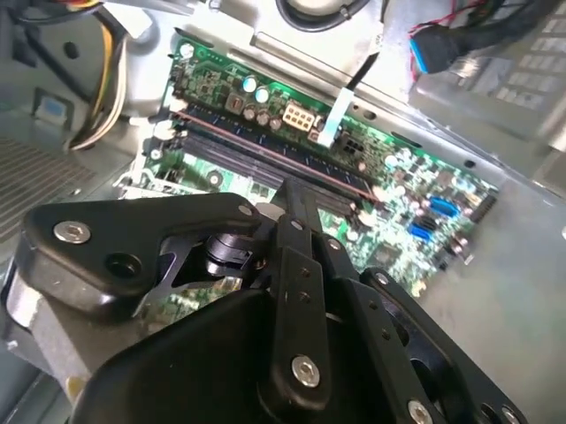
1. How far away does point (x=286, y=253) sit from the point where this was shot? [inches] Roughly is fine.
About 4 in from the camera.
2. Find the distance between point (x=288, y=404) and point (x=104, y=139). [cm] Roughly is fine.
Close to 25 cm.
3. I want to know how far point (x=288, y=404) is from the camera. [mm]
The camera is 57 mm from point (x=288, y=404).
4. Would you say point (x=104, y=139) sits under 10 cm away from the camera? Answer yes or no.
no
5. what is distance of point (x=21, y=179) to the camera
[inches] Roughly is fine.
Depth: 7 in.
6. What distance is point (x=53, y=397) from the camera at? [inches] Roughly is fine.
It's about 9 in away.
